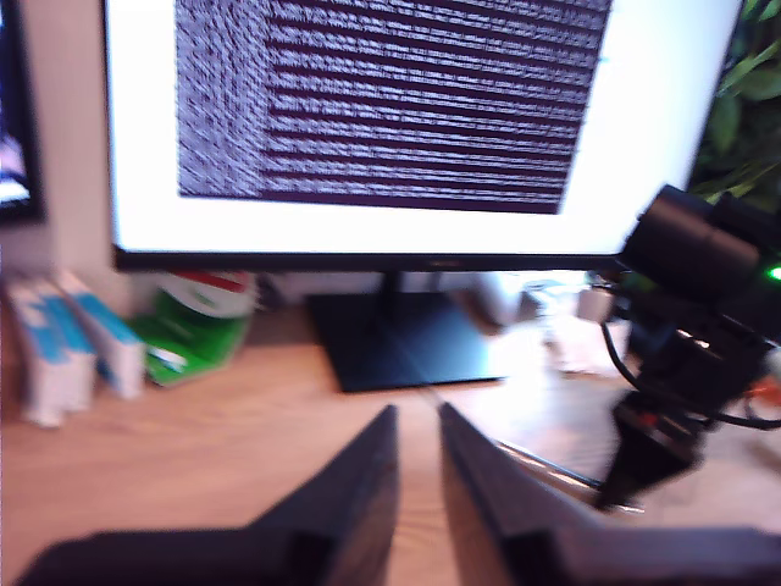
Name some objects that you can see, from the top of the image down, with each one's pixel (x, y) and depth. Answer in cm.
- black screen: [480, 105]; 46.6 cm
- black computer monitor: [261, 134]; 41.3 cm
- black computer monitor: [20, 189]; 42.1 cm

